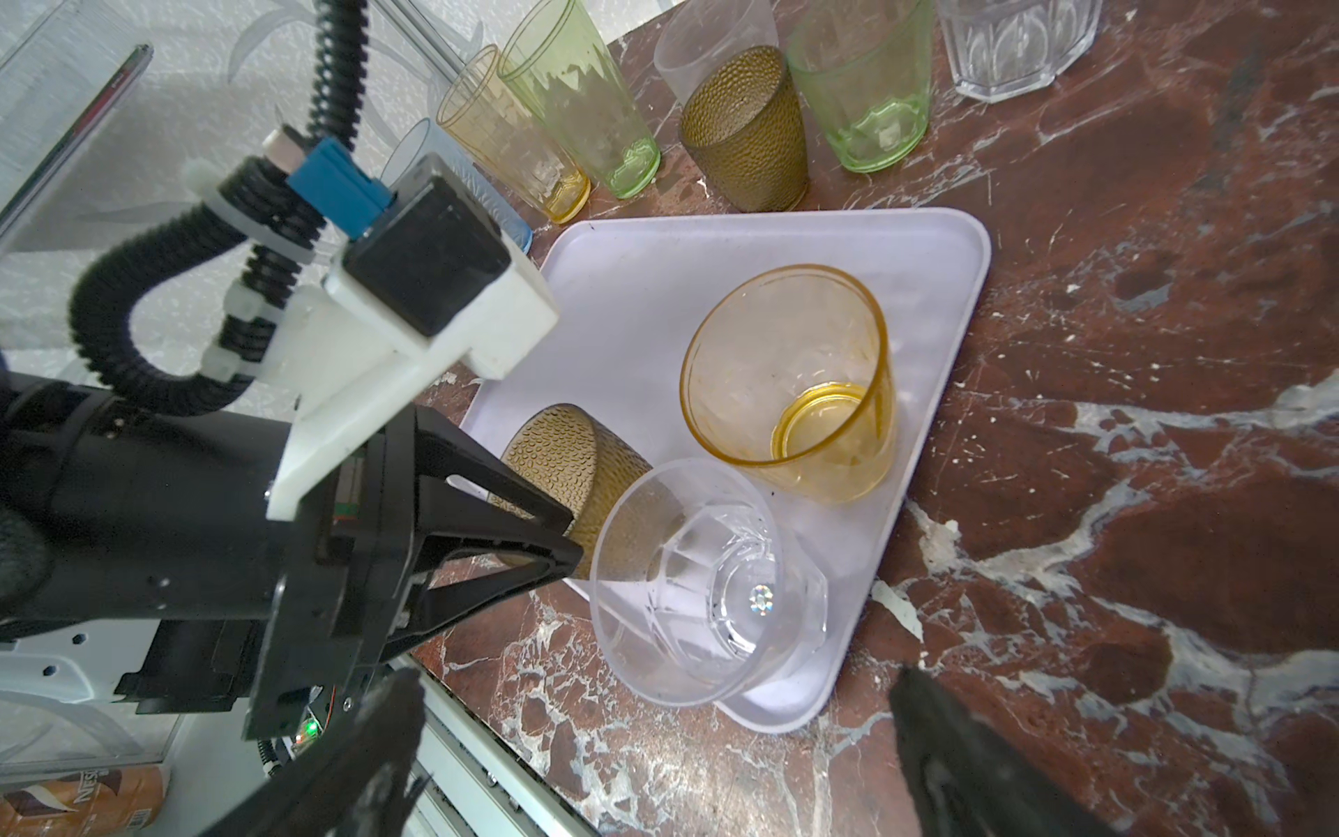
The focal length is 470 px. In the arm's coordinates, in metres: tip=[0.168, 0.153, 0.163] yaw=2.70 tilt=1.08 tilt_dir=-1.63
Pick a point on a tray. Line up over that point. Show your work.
Tray: at (651, 289)
Where the gripper would land: (858, 694)
Error right in the image ≈ -0.112 m
Error up in the image ≈ 0.274 m
Image right, in the arm's axes = (cos(yaw), sin(yaw)) = (cos(2.70), sin(2.70)) = (-0.904, 0.427)
Image up, in the arm's axes = (-sin(yaw), cos(yaw)) = (-0.427, -0.904)
Move = error right × image right + error up × image up = -0.112 × (-0.904, 0.427) + 0.274 × (-0.427, -0.904) = (-0.016, -0.296) m
New position = tip + move = (0.168, 0.153) + (-0.016, -0.296) = (0.152, -0.143) m
Length of the move = √((-0.016)² + (-0.296)²) = 0.296 m
Lined up already (within 0.02 m)? 0.296 ≥ 0.02, so no
